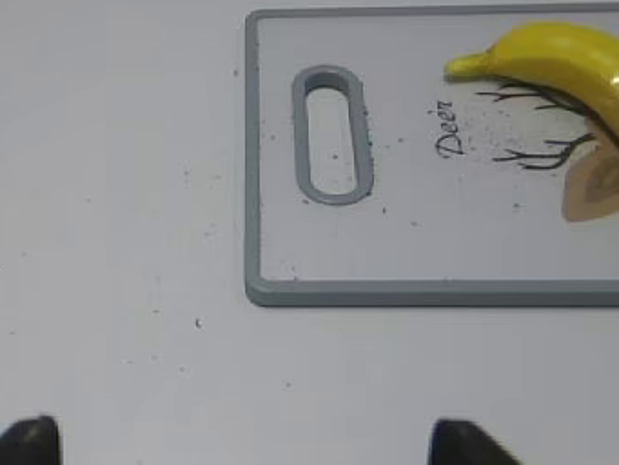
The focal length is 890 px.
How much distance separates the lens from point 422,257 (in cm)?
43.5

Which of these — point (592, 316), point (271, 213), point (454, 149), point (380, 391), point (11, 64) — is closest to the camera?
point (380, 391)

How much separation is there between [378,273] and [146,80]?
19.2cm

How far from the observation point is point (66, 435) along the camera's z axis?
1.206ft

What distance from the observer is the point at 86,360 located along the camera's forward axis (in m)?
0.392

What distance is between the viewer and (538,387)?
396mm

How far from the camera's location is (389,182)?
467mm

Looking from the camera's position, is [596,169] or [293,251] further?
[596,169]

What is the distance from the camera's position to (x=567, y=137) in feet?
1.617

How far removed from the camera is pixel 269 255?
432 mm

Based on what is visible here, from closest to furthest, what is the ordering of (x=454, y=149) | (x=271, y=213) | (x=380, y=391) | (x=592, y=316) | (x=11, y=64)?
(x=380, y=391)
(x=592, y=316)
(x=271, y=213)
(x=454, y=149)
(x=11, y=64)

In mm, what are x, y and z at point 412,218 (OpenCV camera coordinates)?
(51, -7, 451)

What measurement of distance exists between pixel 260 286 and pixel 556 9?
0.282m

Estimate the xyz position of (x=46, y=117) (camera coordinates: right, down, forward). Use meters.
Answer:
(-0.149, -0.066, 0.496)

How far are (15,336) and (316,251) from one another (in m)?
0.148

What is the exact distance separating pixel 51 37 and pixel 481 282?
30.3 cm

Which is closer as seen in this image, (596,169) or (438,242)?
(438,242)

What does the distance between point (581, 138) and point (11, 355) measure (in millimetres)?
313

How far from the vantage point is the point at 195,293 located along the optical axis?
1.376ft

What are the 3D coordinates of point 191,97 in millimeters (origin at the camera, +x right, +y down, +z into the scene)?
(-68, -78, 512)

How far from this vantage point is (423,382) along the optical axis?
39.4cm

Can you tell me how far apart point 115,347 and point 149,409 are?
1.44 inches

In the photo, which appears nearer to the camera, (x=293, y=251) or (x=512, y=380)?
(x=512, y=380)
